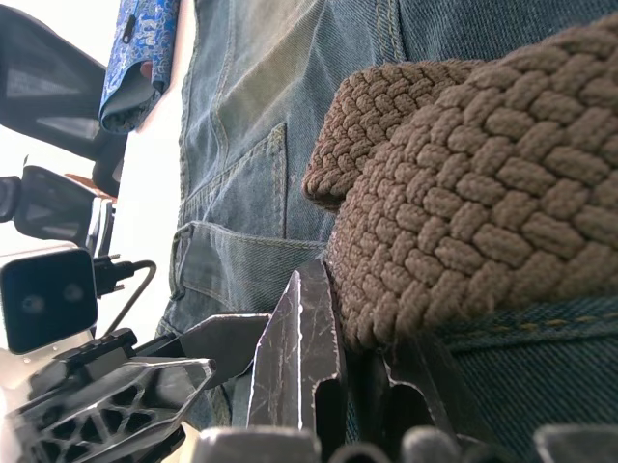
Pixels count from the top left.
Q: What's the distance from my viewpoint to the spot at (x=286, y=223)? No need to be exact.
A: Roughly 19 cm.
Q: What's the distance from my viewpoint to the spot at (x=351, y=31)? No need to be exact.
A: Roughly 16 cm.
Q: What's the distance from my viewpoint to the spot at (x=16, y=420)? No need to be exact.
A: Roughly 13 cm.
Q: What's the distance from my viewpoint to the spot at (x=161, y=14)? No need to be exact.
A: Roughly 48 cm.
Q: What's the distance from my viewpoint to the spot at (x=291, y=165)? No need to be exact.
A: Roughly 20 cm.
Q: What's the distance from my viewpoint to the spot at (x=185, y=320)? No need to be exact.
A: Roughly 28 cm.
